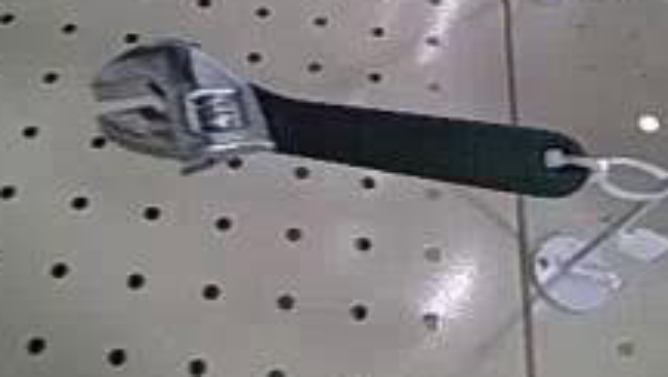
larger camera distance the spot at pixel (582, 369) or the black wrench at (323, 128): The spot at pixel (582, 369).
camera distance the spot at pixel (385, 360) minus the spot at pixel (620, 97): -0.082 meters.
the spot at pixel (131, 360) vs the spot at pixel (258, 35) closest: The spot at pixel (131, 360).
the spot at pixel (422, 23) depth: 0.340 meters.
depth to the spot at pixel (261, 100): 0.194 meters.
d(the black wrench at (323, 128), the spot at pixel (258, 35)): 0.145 meters.
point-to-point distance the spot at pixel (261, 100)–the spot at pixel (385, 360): 0.117 meters.
